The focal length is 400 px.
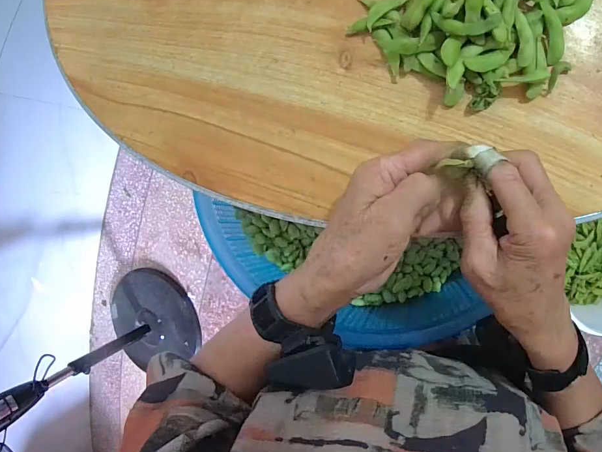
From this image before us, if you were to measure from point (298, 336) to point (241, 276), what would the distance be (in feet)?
0.47

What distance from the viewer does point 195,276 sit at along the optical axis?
126.1 cm

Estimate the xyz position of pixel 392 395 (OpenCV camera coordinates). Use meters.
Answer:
(0.065, 0.130, 0.280)

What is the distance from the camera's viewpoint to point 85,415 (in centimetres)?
151.0

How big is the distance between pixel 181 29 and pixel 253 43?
3.47 inches

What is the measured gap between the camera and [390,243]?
237 millimetres

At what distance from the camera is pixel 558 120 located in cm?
26.5

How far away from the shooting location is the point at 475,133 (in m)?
0.28

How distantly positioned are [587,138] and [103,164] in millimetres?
1309

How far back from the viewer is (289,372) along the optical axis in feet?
0.94

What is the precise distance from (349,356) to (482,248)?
0.12 meters

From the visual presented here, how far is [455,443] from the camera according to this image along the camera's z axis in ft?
0.78

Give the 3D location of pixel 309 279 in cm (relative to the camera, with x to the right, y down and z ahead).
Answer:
(0.5, 3.5, 26.3)

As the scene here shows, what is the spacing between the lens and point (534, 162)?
223 millimetres

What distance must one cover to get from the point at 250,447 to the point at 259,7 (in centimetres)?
35.8

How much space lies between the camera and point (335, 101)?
316 millimetres

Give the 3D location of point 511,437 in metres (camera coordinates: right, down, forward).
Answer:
(0.146, 0.157, 0.233)
